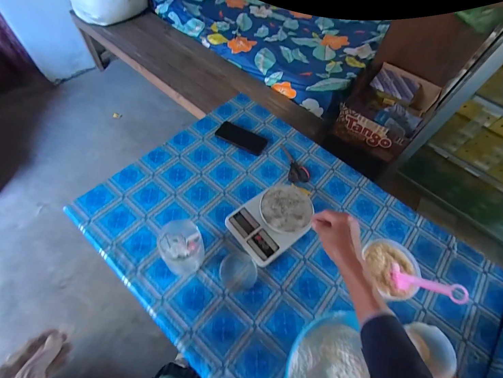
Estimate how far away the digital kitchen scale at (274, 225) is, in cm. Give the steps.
Edge pixels: (241, 246), (307, 193)
True size ≈ 22.6 cm
Size in the image = √((307 − 241)² + (246 − 193)²) = 85 px
Focal length ≈ 250 px
Distance from the camera = focal length × true size ÷ size in the image = 250 × 22.6 ÷ 85 = 66.5 cm
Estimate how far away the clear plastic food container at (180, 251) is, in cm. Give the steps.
Edge pixels: (180, 219), (180, 276)
True size ≈ 12.9 cm
Size in the image = 276 − 219 = 57 px
Distance from the camera = focal length × true size ÷ size in the image = 250 × 12.9 ÷ 57 = 56.6 cm
